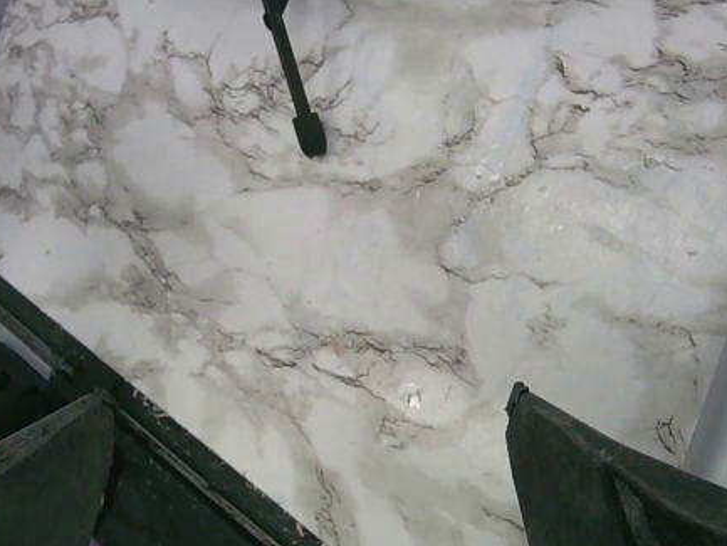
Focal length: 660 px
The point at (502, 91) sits 0.296 m from the camera.
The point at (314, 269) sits 0.344 m from the camera.
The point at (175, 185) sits 0.418 m from the camera.
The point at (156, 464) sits 0.399 m from the camera.
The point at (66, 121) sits 0.505 m from the camera.
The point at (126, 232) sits 0.442 m from the camera.
